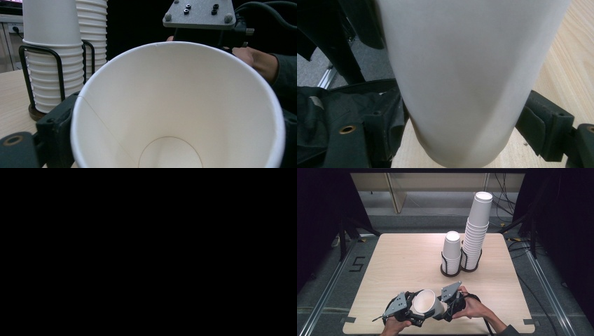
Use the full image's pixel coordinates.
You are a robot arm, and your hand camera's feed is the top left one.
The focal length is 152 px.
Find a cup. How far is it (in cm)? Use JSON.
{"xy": [175, 115], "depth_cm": 11.2}
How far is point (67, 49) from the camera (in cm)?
24.0
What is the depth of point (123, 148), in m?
0.100
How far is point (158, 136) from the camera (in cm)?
12.7
